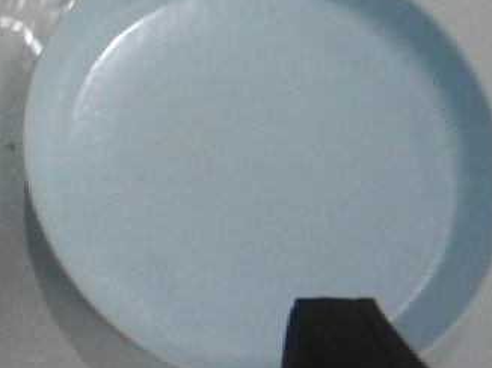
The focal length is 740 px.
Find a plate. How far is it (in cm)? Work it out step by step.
Position in the image: (258, 133)
Endpoints: (38, 216), (485, 98)
Size in the image = sqrt((485 - 38)^2 + (216 - 98)^2) = 462 px
Physical size ≈ 18.8 cm
Distance = focal length * physical size / size in the image = 740 * 18.8 / 462 = 30.1 cm
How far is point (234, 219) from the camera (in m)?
0.286
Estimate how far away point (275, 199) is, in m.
0.290
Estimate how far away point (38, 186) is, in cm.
28.0
